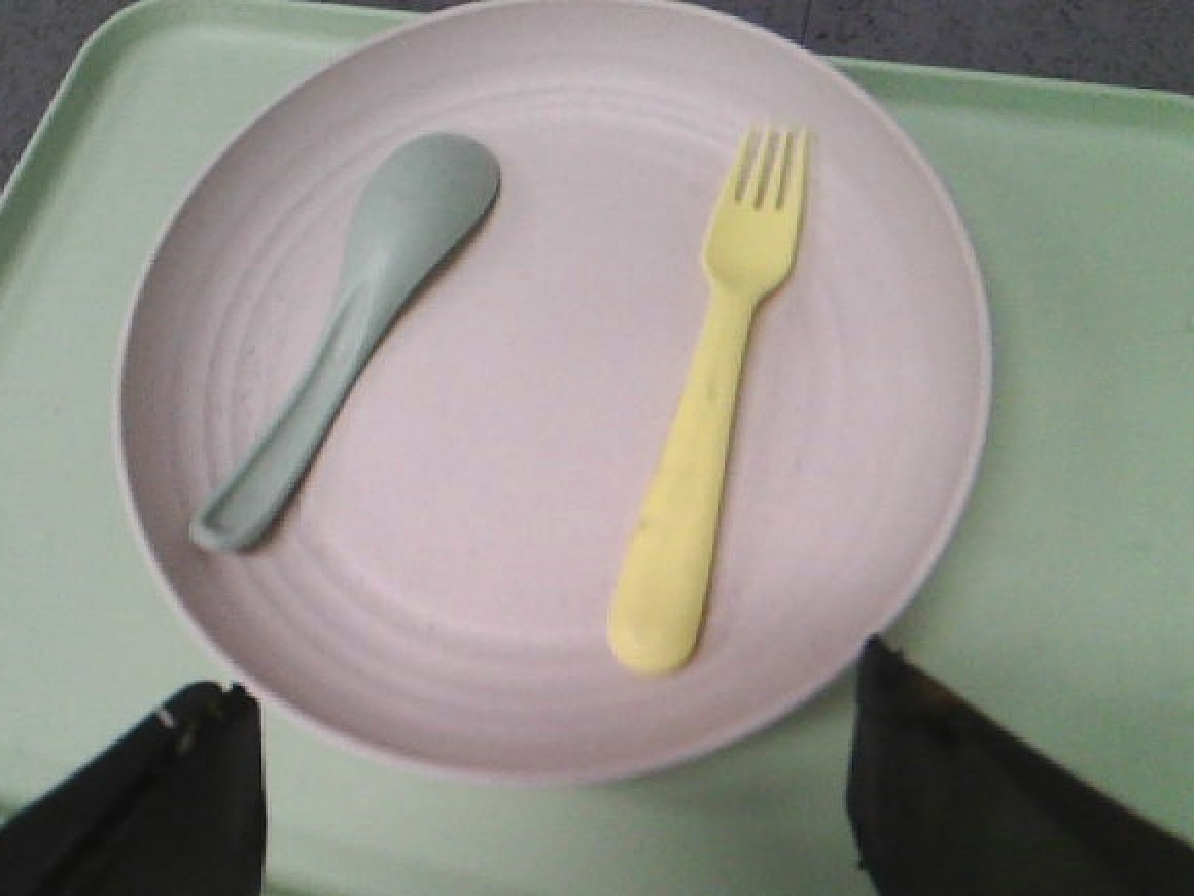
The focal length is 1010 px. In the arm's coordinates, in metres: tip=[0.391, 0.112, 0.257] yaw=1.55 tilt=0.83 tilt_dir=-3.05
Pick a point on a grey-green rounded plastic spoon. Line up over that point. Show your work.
Grey-green rounded plastic spoon: pixel (433, 190)
Where the gripper would land: (630, 868)
Error right in the image: about -0.045 m
Error up in the image: about 0.186 m
Image right, in the arm's axes = (cos(yaw), sin(yaw)) = (cos(1.55), sin(1.55)) = (0.021, 1.000)
Image up, in the arm's axes = (-sin(yaw), cos(yaw)) = (-1.000, 0.021)
Move = error right * image right + error up * image up = -0.045 * (0.021, 1.000) + 0.186 * (-1.000, 0.021) = (-0.187, -0.041) m
Target = tip + move = (0.391, 0.112) + (-0.187, -0.041) = (0.204, 0.071) m
Length of the move = sqrt((-0.187)^2 + (-0.041)^2) = 0.191 m
Lined up before moving (within 0.02 m)? 0.191 >= 0.02, so no
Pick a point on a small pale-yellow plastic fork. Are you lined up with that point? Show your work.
Small pale-yellow plastic fork: pixel (655, 616)
Where the gripper would land: (630, 868)
Error right in the image: about 0.011 m
Error up in the image: about 0.055 m
Image right, in the arm's axes = (cos(yaw), sin(yaw)) = (cos(1.55), sin(1.55)) = (0.021, 1.000)
Image up, in the arm's axes = (-sin(yaw), cos(yaw)) = (-1.000, 0.021)
Move = error right * image right + error up * image up = 0.011 * (0.021, 1.000) + 0.055 * (-1.000, 0.021) = (-0.055, 0.012) m
Target = tip + move = (0.391, 0.112) + (-0.055, 0.012) = (0.336, 0.124) m
Length of the move = sqrt((-0.055)^2 + 0.012^2) = 0.056 m
Lined up (within 0.02 m)? 0.056 >= 0.02, so no
